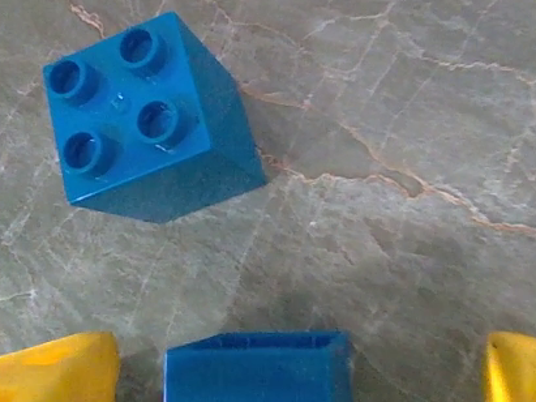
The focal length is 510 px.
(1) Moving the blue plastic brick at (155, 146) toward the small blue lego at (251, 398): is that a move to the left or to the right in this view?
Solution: Right
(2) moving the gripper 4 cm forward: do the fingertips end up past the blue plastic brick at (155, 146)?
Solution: Yes
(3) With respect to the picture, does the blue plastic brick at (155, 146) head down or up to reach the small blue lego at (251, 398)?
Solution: Down
